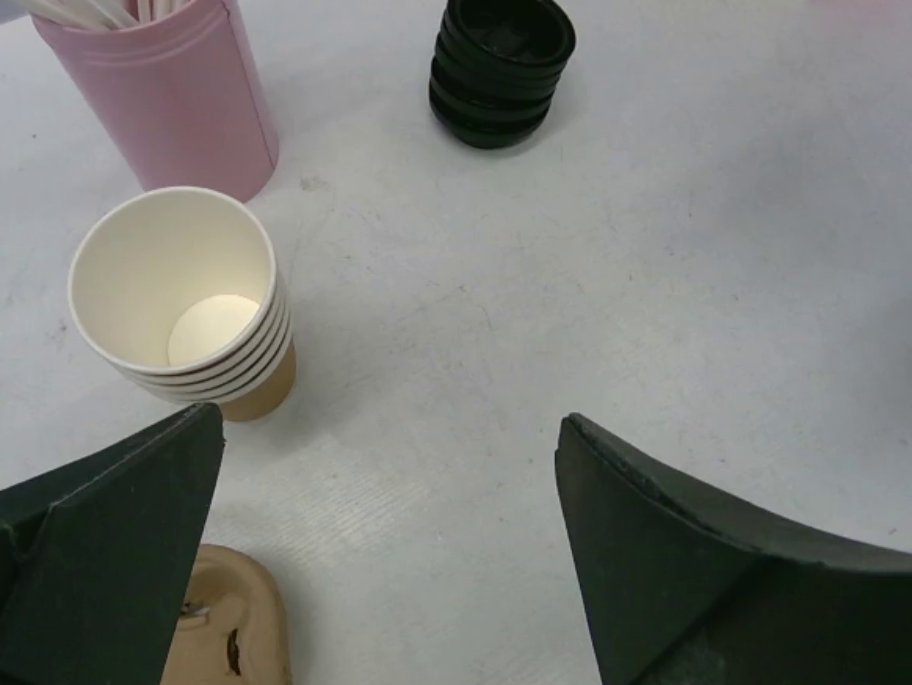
> Suppose the image is mirrored across its horizontal midline. Is the brown pulp cup carrier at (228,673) then right or left of centre?
left
> Which side edge of the image, right or left, would the brown pulp cup carrier reach if pushed sideways along the longest route out?
right
> If the photo is trimmed a little at a time from the top, which of the pink cup or the brown pulp cup carrier gets cut off first?
the pink cup
> Would shoving the pink cup leftward bring it closer to the middle of the picture?
no
> Is the statement 'the pink cup is to the left of the gripper, as the camera sees it' false or true?
true
